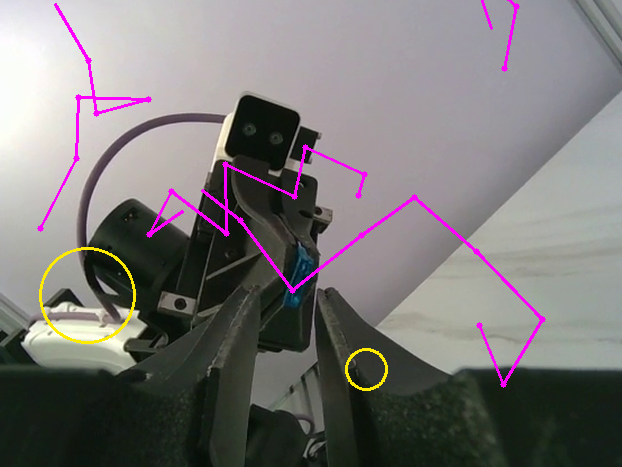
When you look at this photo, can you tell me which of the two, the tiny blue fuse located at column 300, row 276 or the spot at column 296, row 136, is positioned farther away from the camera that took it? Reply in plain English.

The spot at column 296, row 136 is farther.

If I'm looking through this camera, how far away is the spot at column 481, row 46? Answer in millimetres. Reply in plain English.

707 mm or so.

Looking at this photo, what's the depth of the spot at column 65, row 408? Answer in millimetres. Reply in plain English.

It's 31 mm away.

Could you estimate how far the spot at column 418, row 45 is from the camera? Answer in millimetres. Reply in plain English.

The depth is 697 mm.

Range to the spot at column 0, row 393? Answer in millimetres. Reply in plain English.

It's roughly 31 mm from the lens.

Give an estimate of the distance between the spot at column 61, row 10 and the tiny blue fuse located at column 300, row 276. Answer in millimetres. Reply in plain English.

Somewhere around 693 mm.

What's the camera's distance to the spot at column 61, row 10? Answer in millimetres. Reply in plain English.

634 mm from the camera.

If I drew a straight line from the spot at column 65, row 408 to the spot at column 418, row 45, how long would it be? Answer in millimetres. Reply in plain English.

Somewhere around 756 mm.

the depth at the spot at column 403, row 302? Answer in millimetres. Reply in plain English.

I'd estimate 743 mm.

